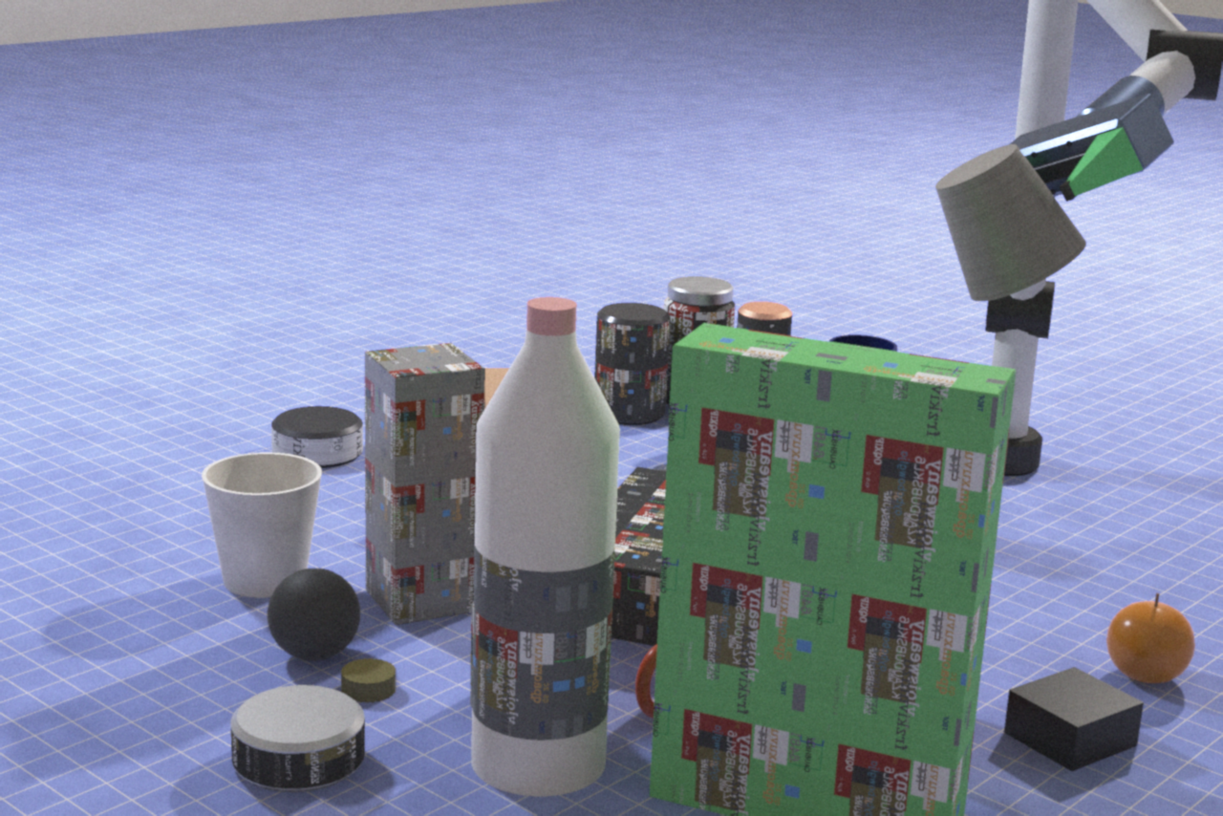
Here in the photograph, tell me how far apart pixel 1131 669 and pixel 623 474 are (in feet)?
1.782

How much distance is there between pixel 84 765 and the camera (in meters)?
1.158

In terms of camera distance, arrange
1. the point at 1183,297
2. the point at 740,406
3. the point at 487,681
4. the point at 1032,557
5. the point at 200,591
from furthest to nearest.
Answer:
the point at 1183,297, the point at 1032,557, the point at 200,591, the point at 487,681, the point at 740,406

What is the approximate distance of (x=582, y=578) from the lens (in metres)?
1.104

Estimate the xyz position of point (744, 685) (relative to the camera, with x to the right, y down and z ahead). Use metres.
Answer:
(0.081, 0.169, 1.099)

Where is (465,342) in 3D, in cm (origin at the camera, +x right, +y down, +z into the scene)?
(-16.7, -7.5, 207.0)

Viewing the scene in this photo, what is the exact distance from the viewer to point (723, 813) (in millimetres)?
1131

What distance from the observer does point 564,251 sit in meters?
2.494

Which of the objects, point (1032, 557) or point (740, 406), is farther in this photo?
point (1032, 557)

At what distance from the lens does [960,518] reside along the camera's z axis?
1.015 meters

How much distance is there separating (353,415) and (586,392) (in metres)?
0.668

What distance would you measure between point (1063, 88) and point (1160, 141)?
26.9cm

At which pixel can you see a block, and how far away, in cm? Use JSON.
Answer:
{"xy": [1073, 718], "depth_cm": 120.1}

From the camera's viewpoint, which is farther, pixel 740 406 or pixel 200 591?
pixel 200 591

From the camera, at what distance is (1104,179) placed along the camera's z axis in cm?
129.2

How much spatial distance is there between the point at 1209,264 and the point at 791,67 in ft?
6.129

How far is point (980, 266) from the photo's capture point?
1295 mm

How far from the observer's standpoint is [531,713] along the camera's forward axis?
1126 millimetres
